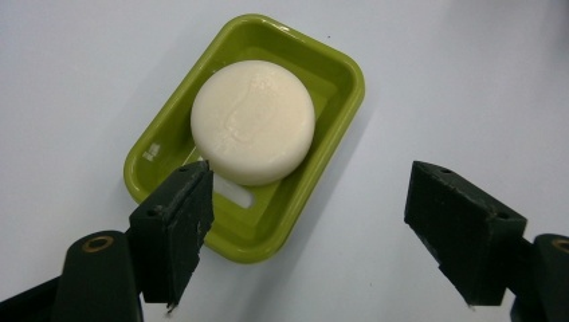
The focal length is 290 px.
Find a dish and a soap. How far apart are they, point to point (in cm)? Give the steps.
Dish: at (336, 81), depth ≈ 18.4 cm
Soap: at (252, 121), depth ≈ 14.9 cm
Gap across the image ≈ 5.7 cm
Depth gap = 18.4 − 14.9 = 3.5 cm
Distance = √(gap across the image² + depth gap²) = √(5.7² + 3.5²) = 6.7 cm
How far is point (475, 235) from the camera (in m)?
0.071
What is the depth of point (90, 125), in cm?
19.7
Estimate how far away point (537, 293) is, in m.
0.060
